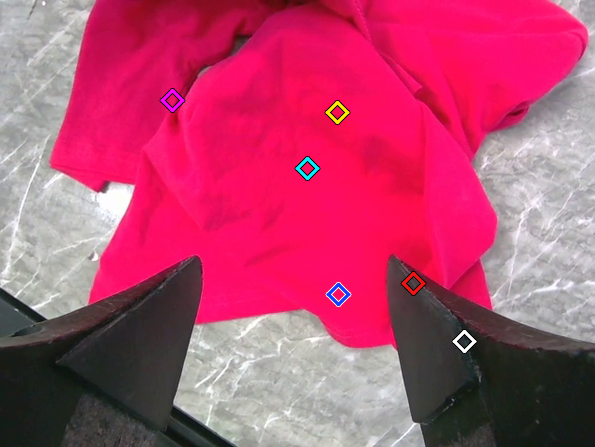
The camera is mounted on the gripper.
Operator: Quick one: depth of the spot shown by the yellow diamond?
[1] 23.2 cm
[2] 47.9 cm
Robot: 1
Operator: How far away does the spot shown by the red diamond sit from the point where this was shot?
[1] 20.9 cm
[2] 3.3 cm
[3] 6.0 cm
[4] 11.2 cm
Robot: 4
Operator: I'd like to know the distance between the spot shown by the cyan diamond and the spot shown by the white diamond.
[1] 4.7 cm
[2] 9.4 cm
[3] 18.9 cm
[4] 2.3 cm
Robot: 3
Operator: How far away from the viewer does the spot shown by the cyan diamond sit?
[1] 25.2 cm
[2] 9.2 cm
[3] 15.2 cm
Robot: 1
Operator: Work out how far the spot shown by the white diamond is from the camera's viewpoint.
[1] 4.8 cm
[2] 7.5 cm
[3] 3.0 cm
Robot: 2
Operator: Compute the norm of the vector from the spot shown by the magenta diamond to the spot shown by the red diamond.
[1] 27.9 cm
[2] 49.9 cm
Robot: 1
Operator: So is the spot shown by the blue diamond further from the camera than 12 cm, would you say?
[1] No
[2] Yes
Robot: 2
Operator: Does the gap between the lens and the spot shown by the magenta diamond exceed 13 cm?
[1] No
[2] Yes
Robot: 2
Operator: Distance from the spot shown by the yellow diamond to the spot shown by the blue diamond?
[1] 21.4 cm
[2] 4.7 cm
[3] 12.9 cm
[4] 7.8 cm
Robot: 3
